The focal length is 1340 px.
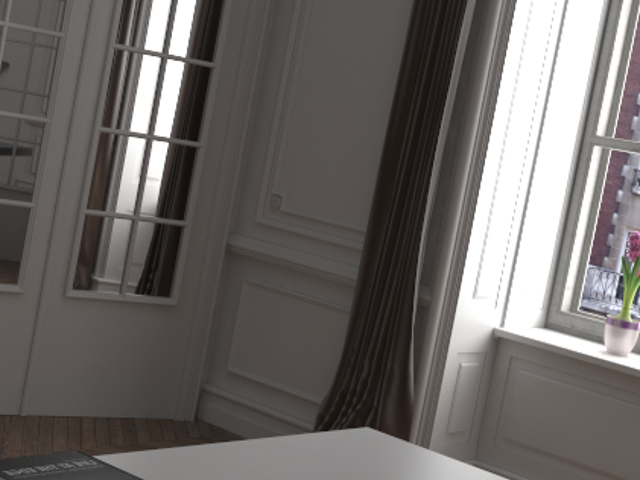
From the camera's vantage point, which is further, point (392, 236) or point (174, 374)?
point (174, 374)

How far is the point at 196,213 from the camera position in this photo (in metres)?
5.59

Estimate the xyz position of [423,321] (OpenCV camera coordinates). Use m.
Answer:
(0.39, 0.31, 5.15)

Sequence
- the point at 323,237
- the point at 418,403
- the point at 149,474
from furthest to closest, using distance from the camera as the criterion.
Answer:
the point at 323,237, the point at 418,403, the point at 149,474

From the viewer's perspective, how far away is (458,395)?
5206 millimetres

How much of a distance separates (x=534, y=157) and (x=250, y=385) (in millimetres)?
1522

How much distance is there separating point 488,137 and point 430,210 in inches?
13.6

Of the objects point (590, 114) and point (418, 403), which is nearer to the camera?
point (418, 403)

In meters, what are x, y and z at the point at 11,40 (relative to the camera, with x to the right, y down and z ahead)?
(-1.16, -0.75, 4.98)

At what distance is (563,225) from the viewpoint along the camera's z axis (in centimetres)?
556

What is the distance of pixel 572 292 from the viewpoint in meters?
5.66

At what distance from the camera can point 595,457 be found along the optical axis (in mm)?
5090

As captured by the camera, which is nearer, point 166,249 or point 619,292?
point 166,249

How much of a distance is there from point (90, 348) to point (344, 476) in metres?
3.11

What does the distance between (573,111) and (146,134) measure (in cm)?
172

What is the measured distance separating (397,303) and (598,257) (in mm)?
3520

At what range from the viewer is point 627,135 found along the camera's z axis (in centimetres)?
822

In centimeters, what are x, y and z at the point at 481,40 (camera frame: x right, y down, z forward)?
(60, -75, 502)

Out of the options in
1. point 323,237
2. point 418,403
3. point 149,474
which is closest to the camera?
point 149,474

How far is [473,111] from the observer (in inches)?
197

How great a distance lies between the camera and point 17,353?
524 centimetres

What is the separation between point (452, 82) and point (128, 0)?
1318 mm

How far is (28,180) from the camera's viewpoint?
513cm
